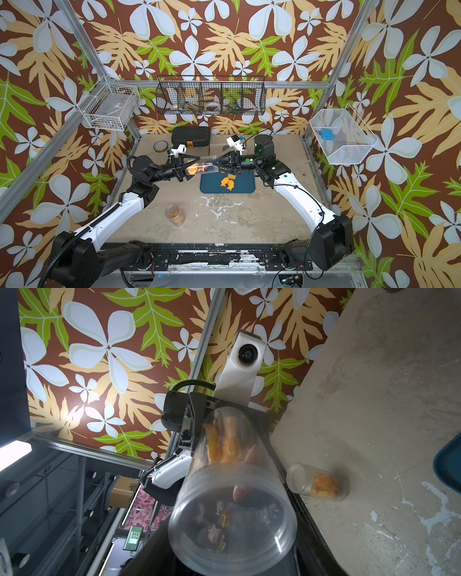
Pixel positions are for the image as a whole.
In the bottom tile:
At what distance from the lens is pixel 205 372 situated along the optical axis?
630 millimetres

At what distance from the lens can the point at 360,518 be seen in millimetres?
334

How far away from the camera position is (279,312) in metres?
0.57

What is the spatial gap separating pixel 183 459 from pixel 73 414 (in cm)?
59.4

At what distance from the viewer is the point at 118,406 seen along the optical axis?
0.64 meters

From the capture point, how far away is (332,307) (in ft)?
1.94

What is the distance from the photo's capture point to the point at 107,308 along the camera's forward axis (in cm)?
50.7

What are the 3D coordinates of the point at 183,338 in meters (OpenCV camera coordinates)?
(-0.162, -0.304, 0.569)

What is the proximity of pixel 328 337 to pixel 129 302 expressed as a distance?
26.52 inches

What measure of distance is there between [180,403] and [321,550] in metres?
0.26

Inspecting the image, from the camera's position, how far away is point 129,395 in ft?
2.06

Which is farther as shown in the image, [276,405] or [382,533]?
[276,405]

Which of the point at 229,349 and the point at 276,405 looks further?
the point at 276,405

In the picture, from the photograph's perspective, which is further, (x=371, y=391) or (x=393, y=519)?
(x=371, y=391)

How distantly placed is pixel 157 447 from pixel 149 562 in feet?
2.45

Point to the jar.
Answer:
(232, 512)

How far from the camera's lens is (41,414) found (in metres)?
0.62

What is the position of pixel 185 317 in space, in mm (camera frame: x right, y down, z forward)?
(-146, -357, 542)
